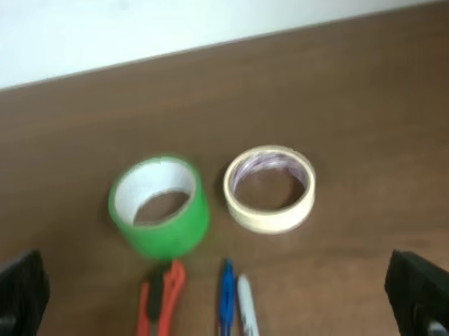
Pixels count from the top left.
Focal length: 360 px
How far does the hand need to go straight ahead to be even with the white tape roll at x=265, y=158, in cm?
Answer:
27.8 cm
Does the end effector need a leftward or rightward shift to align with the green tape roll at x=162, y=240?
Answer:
Left
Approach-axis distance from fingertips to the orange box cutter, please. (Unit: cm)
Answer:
15.3 cm
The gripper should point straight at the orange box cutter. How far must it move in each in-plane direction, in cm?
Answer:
5.2 cm left, 18.1 cm down
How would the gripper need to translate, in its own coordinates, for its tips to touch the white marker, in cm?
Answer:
2.2 cm right, 17.8 cm down, 12.7 cm forward
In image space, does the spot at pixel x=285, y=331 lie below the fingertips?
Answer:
Yes
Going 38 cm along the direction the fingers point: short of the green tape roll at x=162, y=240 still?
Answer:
No
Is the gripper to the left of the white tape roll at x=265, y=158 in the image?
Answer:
Yes
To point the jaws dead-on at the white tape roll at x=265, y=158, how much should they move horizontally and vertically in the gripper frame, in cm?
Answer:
4.8 cm right, 11.4 cm down
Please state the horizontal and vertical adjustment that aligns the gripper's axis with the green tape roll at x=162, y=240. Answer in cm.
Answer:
5.2 cm left, 14.7 cm down
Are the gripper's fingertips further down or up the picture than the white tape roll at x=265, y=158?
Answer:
Down
